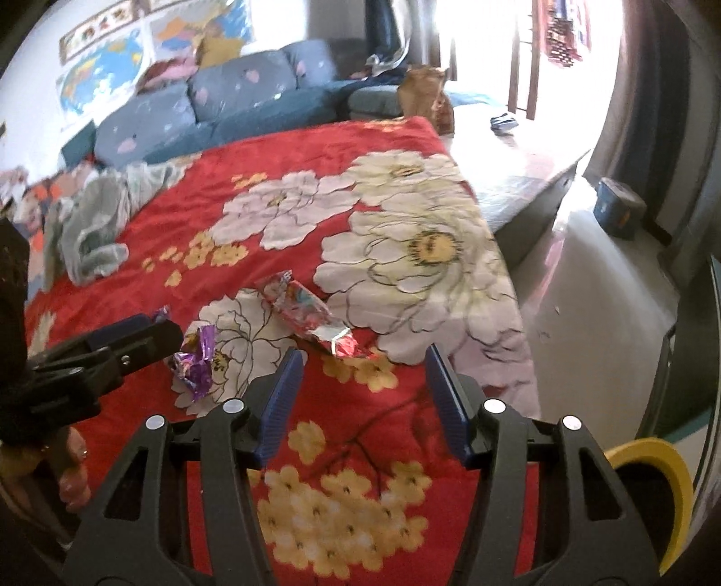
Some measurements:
Is it the blue sofa seen at (225, 99) or the purple wrapper seen at (196, 365) that's farther from the camera?

The blue sofa

Exceeds 39 mm in width: the red wrapper seen at (307, 316)?

No

At what distance from the camera does the paper bag seen at (422, 90) appear? Answer in millimetres.

706 mm

What depth does the camera see the red wrapper seen at (307, 316) at? Answer in millimetres.

163 mm

